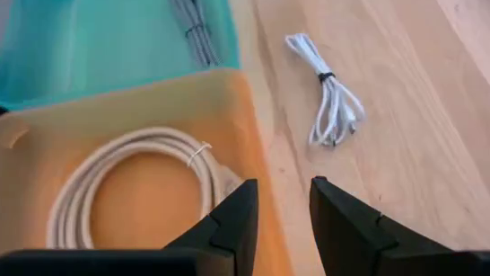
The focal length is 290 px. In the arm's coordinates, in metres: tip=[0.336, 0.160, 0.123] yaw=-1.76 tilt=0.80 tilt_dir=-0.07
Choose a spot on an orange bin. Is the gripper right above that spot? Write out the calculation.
Orange bin: pixel (20, 146)
Where the gripper would land: (288, 232)
Error right in the image ≈ -0.214 m
Error up in the image ≈ 0.064 m
Image right, in the arm's axes = (cos(yaw), sin(yaw)) = (cos(-1.76), sin(-1.76)) = (-0.188, -0.982)
Image up, in the arm's axes = (-sin(yaw), cos(yaw)) = (0.982, -0.188)
Move = error right · image right + error up · image up = -0.214 · (-0.188, -0.982) + 0.064 · (0.982, -0.188) = (0.103, 0.198) m
New position = tip + move = (0.336, 0.160) + (0.103, 0.198) = (0.439, 0.358) m
Distance to move = √(0.103² + 0.198²) = 0.223 m
Lined up (within 0.02 m)? 0.223 ≥ 0.02, so no
